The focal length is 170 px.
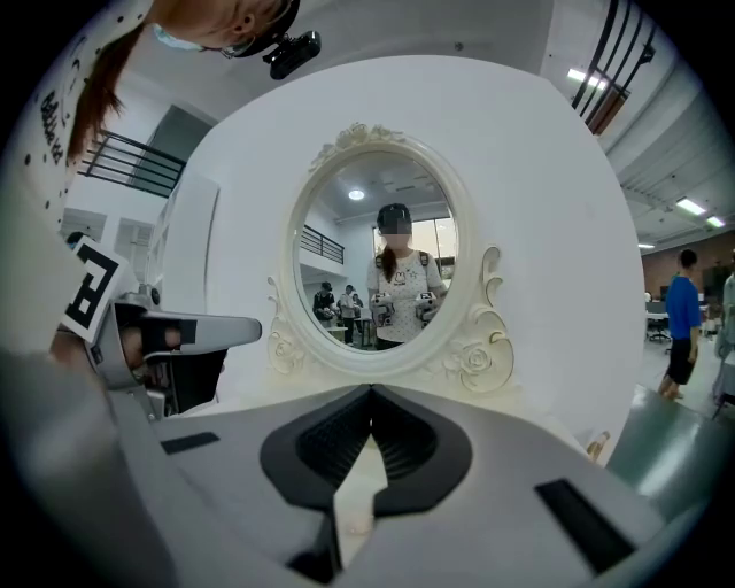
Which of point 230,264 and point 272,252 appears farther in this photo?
point 230,264

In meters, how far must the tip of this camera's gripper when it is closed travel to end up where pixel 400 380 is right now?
0.299

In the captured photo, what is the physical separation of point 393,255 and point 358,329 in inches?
7.85

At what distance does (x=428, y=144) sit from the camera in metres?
0.342

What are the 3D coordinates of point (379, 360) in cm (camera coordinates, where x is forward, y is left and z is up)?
(37.4, -2.0, -14.2)

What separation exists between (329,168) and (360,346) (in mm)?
525

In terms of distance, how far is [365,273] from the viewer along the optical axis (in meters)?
0.431

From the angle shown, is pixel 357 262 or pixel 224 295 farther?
pixel 224 295

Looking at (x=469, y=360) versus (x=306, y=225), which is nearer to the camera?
(x=469, y=360)

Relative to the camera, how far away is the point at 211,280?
0.737 m

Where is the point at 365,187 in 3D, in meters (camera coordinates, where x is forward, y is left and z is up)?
(0.435, 0.013, 0.303)

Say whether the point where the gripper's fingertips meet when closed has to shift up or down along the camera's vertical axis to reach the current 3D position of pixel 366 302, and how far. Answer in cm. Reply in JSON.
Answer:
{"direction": "up", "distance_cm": 3.8}

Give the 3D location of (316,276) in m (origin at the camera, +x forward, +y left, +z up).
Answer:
(0.477, 0.154, 0.058)

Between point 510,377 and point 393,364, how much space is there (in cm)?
25.1

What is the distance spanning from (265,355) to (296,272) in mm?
311

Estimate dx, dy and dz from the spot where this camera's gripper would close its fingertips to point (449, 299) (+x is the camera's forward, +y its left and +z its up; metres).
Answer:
(0.222, -0.165, 0.048)

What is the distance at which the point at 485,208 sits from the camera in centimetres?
30.8

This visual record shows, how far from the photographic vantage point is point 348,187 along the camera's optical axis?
1.483 feet

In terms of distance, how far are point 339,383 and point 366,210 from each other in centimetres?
45.7

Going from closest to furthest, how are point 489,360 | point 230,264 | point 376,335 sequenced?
point 489,360 → point 376,335 → point 230,264

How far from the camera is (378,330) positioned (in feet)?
1.344

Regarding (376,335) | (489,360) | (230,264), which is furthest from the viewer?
(230,264)

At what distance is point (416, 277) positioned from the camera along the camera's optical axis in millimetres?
383

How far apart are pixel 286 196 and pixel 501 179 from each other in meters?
0.623

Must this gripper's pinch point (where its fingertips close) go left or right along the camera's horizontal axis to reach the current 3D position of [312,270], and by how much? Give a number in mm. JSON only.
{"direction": "left", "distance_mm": 159}

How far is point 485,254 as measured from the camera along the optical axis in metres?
0.300

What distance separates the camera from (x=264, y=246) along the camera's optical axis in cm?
54.0
